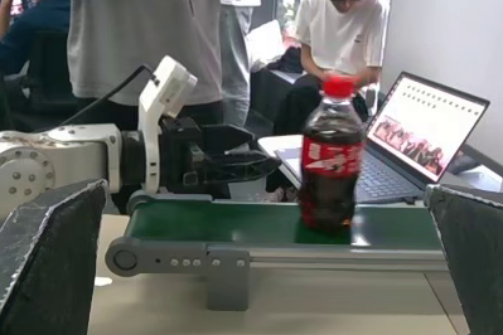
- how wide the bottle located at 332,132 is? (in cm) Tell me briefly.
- The bottle located at 332,132 has a width of 5.5 cm.
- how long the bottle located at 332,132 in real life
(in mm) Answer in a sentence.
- In the real world, the longest dimension of the bottle located at 332,132 is about 154 mm.
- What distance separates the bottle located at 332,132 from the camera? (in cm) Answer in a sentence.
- The distance between the lens and the bottle located at 332,132 is 46.0 cm.
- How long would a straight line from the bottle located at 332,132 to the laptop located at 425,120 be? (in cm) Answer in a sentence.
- In the real scene, the bottle located at 332,132 and the laptop located at 425,120 are separated by 71.8 cm, point to point.
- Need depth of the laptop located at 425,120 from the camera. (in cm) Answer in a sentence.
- The laptop located at 425,120 lies at roughly 109.3 cm from the camera.
